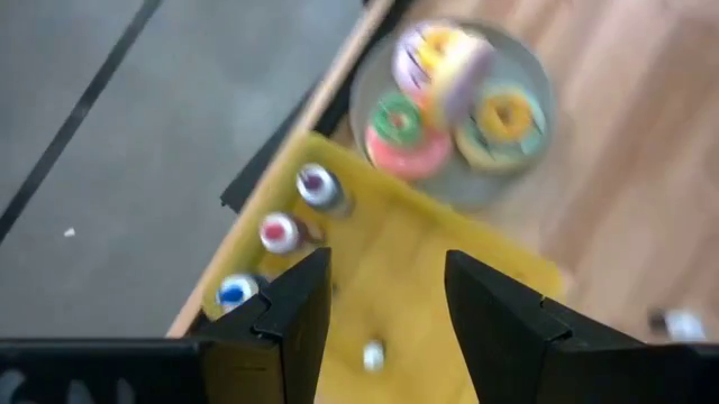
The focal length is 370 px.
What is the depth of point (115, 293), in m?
1.310
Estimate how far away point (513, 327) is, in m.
0.070
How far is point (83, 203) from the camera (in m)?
1.381
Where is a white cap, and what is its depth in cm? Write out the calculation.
Location: (283, 245)
Edge pixels: (269, 214), (288, 251)
Apparent size = sqrt((288 - 269)**2 + (251 - 214)**2) = 42 px
Physical size ~ 3.2 cm
Distance from the camera = focal length * physical size / apparent size = 370 * 3.2 / 42 = 28.2 cm
